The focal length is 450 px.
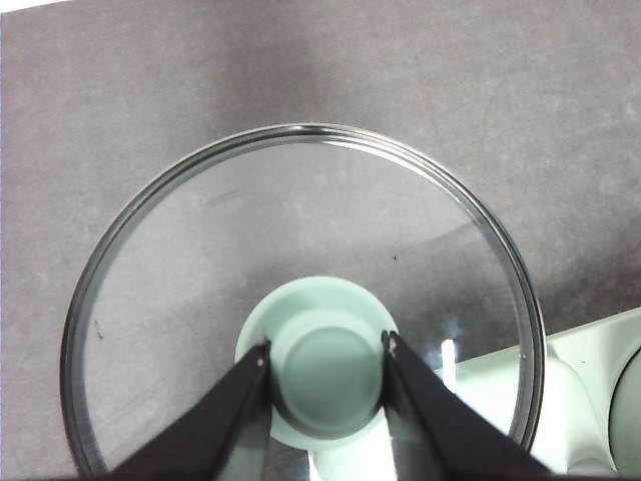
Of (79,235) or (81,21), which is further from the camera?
(81,21)

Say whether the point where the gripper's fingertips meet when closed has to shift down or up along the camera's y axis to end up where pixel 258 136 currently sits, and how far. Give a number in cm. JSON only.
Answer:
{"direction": "up", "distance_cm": 6.6}

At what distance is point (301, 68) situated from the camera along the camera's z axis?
15.50 inches

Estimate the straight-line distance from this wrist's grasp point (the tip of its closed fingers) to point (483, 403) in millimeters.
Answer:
175

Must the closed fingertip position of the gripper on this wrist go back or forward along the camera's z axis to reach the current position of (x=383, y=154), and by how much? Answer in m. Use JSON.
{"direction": "forward", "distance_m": 0.038}

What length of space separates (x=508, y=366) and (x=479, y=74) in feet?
0.842

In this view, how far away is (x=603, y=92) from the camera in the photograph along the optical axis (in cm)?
40.6

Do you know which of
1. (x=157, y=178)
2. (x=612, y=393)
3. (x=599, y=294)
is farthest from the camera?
(x=599, y=294)

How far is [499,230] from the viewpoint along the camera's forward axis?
0.161m

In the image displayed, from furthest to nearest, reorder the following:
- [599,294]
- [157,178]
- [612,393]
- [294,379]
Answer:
[599,294] > [612,393] > [157,178] > [294,379]

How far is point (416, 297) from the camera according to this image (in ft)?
1.184

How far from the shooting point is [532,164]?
388mm

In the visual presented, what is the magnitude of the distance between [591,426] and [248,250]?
10.03 inches

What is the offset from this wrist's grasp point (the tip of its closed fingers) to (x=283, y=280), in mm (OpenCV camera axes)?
(-36, 1, 234)

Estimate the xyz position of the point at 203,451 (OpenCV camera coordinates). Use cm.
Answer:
(-2.0, 3.4, 7.4)

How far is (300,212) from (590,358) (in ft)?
0.749

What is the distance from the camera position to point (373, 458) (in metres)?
0.233

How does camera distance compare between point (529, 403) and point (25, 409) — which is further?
point (25, 409)

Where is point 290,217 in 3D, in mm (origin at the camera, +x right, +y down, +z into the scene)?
(-30, -19, 366)

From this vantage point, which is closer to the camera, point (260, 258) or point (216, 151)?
point (216, 151)

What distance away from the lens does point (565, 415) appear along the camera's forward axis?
25.9 cm

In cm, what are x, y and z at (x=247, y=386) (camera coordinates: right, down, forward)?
(-1.6, 3.0, 9.4)

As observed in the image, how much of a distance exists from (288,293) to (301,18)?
13.84 inches

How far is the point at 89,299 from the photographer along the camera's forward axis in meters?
0.146

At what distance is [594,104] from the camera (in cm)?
40.3

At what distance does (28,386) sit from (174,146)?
0.683 ft

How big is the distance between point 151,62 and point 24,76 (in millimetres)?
104
